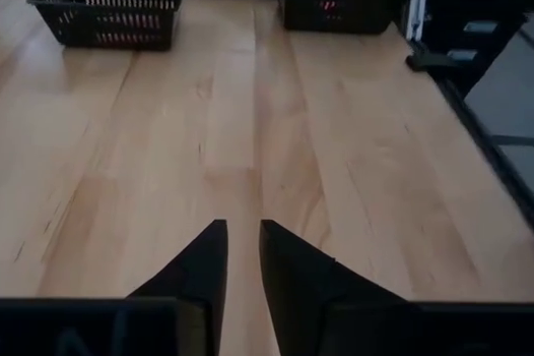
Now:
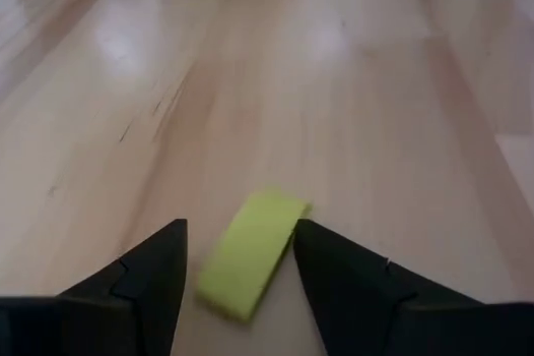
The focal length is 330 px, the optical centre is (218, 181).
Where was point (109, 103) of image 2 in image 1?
[7, 219]
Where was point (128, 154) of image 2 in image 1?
[21, 272]
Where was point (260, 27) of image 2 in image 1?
[137, 146]
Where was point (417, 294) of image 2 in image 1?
on the gripper
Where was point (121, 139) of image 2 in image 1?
[16, 258]
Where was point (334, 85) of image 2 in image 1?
[179, 212]
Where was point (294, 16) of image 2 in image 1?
[165, 137]
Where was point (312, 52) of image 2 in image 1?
[170, 177]
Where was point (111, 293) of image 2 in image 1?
on the gripper
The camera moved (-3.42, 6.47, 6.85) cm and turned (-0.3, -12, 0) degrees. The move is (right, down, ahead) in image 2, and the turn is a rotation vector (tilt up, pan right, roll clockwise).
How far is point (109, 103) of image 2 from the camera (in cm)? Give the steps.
Same point in image 1: (7, 219)
Lens distortion: small
Corrected for the turn = (7, 219) rotated by (0.3, 12, 0) degrees = (94, 214)
Shift in y = 214 - 103 = 111 px
Pixels from centre = 214 - 181 = 33 px
Depth = (focal length * move down - pixels from centre * move ahead) / shift = (330 * 6.47 - 33 * 6.85) / 111 = (2135.1 - 226.05) / 111 = 1909.05 / 111 = 17.2 cm
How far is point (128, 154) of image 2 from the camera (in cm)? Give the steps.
Same point in image 1: (21, 272)
Lens distortion: small
Corrected for the turn = (21, 272) rotated by (0.3, 12, 0) degrees = (106, 262)
Shift in y = 262 - 154 = 108 px
Pixels from centre = 262 - 181 = 81 px
Depth = (focal length * move down - pixels from centre * move ahead) / shift = (330 * 6.47 - 81 * 6.85) / 108 = (2135.1 - 554.85) / 108 = 1580.25 / 108 = 14.6 cm
